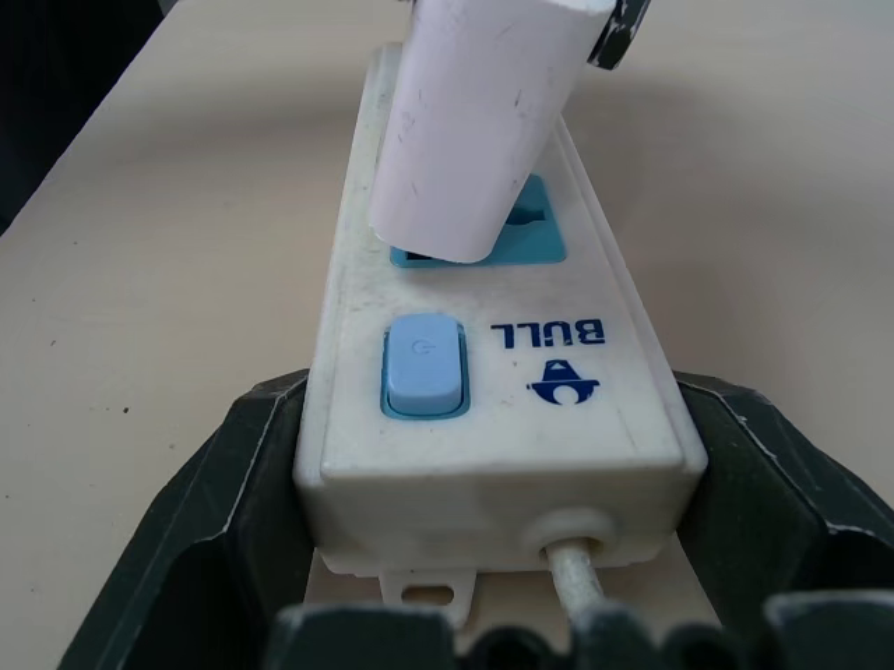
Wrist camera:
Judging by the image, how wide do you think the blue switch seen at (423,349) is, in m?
0.011
